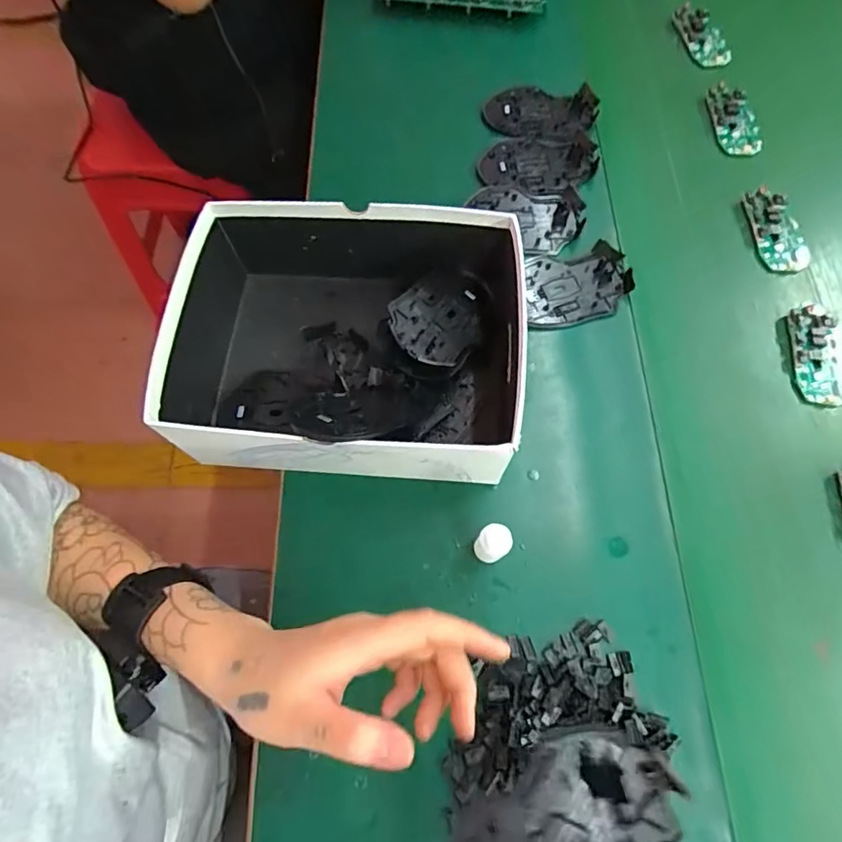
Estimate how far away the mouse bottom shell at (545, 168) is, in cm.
52.2
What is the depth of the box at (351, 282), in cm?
40.0
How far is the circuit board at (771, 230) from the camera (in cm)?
50.4
